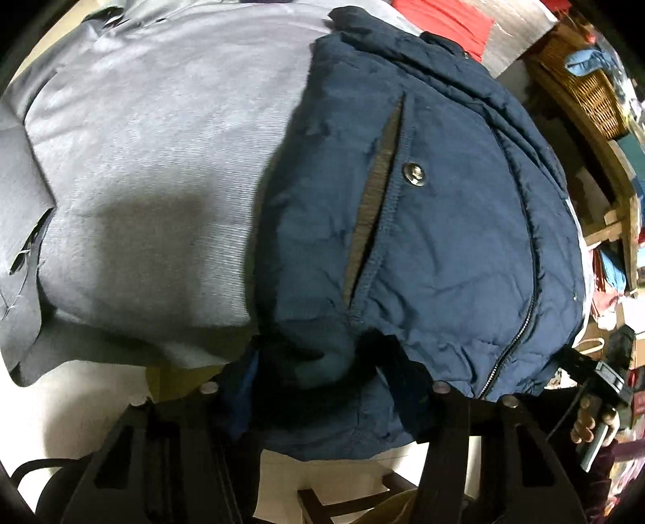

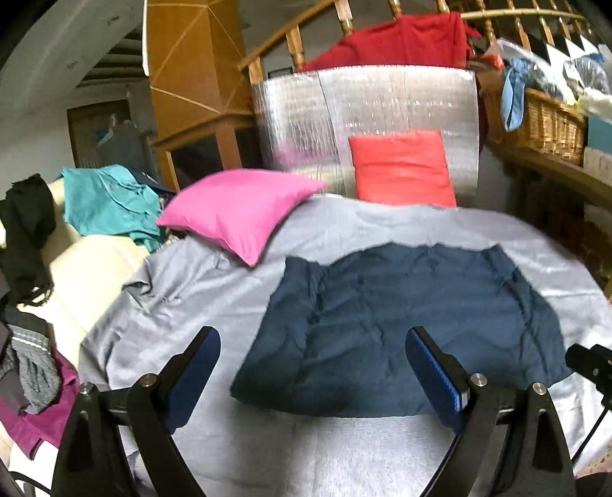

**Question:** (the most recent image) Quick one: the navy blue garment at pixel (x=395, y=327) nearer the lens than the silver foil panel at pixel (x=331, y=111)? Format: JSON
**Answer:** {"answer": true}

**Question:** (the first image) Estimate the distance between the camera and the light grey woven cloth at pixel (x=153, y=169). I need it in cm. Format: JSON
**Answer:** {"answer_cm": 10.5}

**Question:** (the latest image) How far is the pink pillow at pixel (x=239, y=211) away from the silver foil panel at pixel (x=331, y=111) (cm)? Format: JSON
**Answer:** {"answer_cm": 70.2}

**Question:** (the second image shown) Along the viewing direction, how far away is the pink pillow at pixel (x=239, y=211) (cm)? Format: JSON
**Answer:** {"answer_cm": 61.1}

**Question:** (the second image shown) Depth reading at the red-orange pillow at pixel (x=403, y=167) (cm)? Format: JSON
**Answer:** {"answer_cm": 89.4}

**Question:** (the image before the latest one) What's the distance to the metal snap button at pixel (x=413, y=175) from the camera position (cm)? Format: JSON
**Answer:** {"answer_cm": 12.7}

